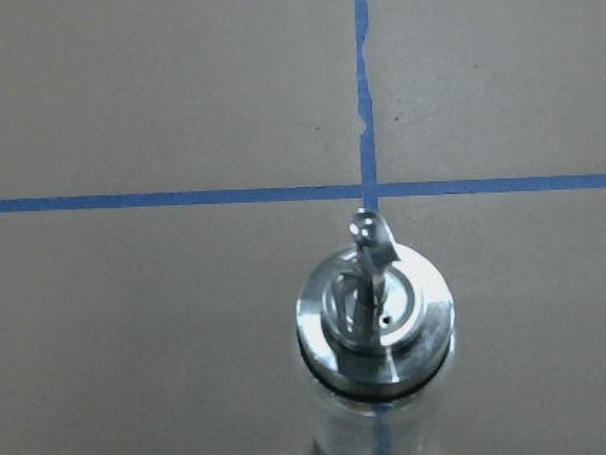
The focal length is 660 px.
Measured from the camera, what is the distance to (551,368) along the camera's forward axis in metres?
0.361

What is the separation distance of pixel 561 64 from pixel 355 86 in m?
0.147

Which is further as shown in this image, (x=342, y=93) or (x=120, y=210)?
(x=342, y=93)

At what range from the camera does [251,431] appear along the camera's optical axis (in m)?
0.357

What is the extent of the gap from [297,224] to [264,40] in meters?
0.161

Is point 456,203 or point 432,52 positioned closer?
point 456,203

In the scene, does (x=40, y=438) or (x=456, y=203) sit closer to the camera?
(x=40, y=438)

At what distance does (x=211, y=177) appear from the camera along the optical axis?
17.36 inches

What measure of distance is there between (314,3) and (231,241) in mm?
212

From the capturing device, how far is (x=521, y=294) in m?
0.384

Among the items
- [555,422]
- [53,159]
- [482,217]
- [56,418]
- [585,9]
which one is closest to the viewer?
[555,422]

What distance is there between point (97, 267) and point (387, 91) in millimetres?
228

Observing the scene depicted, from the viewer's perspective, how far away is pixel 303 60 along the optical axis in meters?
0.485

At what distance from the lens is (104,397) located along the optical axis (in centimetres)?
37.4

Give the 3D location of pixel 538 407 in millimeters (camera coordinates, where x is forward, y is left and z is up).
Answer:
(351, -128, -98)

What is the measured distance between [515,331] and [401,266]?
190mm

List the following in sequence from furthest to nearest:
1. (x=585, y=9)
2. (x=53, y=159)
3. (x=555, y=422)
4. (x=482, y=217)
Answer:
(x=585, y=9) → (x=53, y=159) → (x=482, y=217) → (x=555, y=422)

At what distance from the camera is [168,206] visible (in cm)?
43.3

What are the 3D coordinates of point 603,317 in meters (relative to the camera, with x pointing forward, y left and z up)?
(0.373, -0.174, -0.052)

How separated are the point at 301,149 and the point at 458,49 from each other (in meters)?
0.141

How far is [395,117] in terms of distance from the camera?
0.454m

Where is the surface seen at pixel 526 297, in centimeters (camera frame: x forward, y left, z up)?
(38.3, -13.2, -4.1)

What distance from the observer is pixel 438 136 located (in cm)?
44.3
